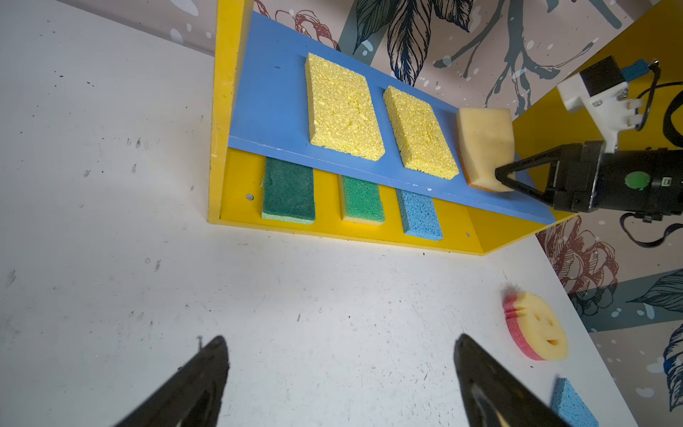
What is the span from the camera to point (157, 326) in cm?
22.6

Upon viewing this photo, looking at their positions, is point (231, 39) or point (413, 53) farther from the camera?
point (413, 53)

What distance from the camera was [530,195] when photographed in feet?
0.952

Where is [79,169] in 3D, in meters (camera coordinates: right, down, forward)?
(-0.281, -0.040, 0.258)

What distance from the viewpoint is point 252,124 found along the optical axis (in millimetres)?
204

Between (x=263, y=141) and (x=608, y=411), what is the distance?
2.432ft

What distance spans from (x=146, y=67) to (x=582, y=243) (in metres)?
0.996

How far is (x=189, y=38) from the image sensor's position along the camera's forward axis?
44.2cm

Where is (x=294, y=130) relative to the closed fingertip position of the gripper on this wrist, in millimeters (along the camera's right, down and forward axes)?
(-42, -118, 127)

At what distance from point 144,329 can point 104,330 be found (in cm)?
2.9

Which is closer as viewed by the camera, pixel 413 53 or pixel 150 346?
pixel 150 346

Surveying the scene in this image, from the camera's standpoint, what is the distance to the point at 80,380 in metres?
0.190

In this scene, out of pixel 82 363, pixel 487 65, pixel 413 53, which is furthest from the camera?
pixel 487 65

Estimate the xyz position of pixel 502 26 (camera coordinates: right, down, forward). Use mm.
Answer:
(344, -361, 507)

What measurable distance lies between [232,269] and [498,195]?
36.4 centimetres

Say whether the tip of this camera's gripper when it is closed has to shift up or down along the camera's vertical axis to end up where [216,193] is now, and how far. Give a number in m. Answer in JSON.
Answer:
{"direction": "up", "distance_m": 0.065}

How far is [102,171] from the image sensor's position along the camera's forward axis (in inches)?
10.48

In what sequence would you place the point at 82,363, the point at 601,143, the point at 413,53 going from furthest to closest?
1. the point at 413,53
2. the point at 601,143
3. the point at 82,363

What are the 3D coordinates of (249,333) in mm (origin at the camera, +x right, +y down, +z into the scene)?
(-97, 124, 256)

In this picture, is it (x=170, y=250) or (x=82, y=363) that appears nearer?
(x=82, y=363)

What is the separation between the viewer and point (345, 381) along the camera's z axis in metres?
0.275

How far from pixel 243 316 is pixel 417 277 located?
0.884ft

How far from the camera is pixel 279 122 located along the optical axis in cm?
21.9

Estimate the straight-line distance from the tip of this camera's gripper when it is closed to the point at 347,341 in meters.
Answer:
0.227

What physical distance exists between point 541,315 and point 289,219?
0.475 meters

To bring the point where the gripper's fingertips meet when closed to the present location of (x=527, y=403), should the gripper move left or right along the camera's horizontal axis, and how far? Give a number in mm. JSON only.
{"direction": "right", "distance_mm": 49}

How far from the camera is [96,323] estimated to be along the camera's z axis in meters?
0.209
